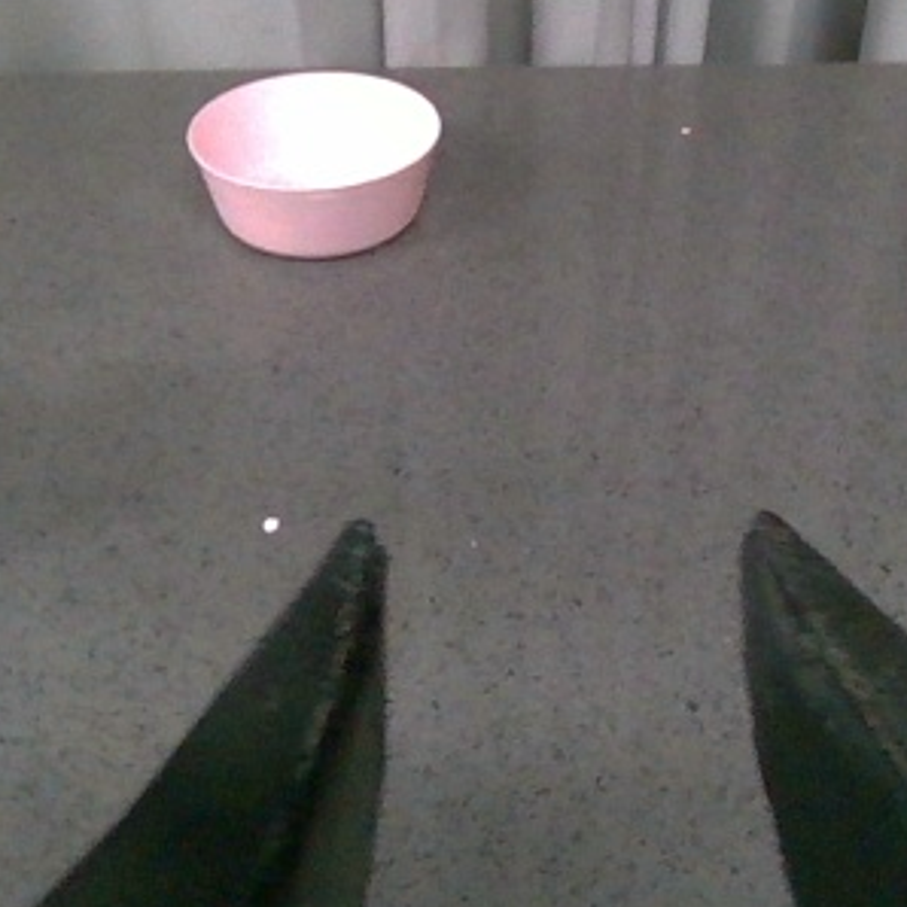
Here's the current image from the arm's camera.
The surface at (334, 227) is 19 mm above the table.
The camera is 305 mm above the table.
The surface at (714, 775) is 0 mm above the table.
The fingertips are 231 mm off the table.
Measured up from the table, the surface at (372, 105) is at 33 mm.
